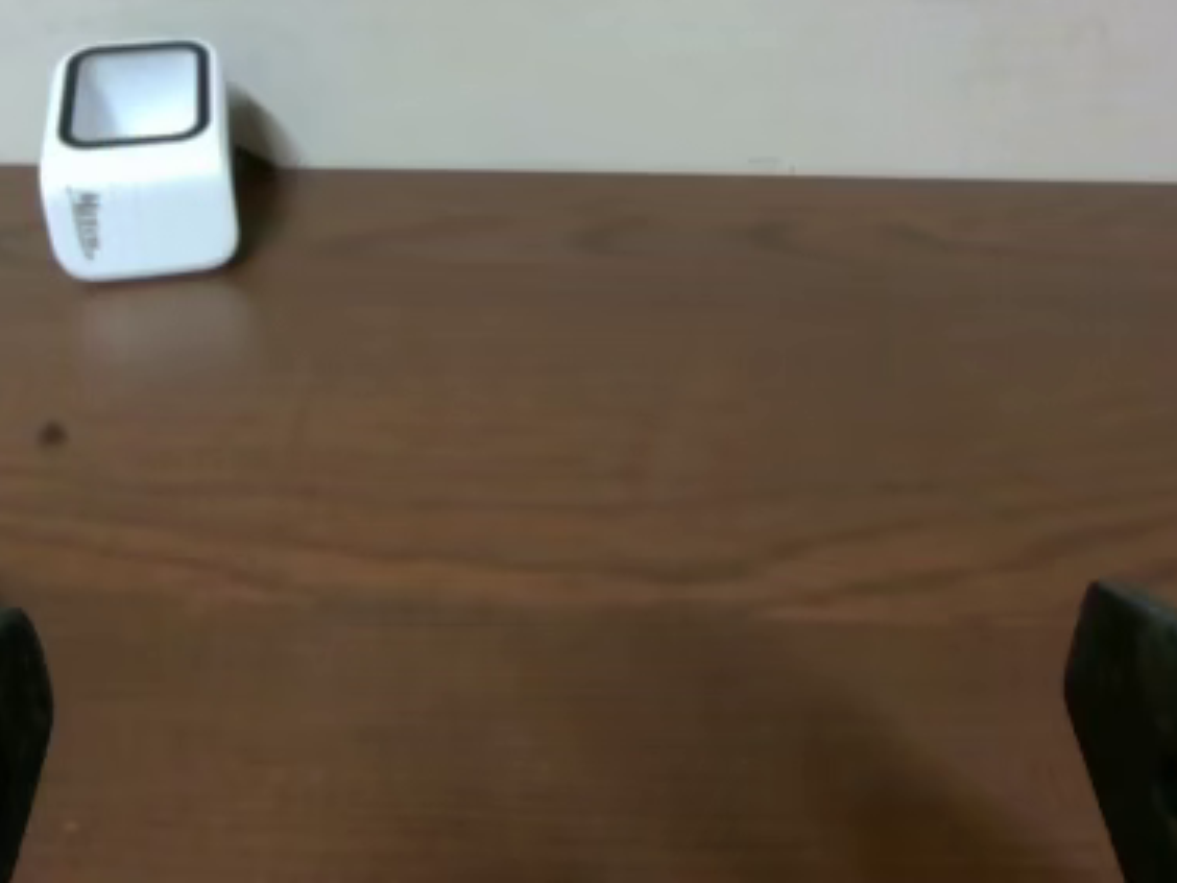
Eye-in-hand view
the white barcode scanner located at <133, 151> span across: 8.6 cm.
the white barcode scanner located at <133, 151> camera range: 47.2 cm.
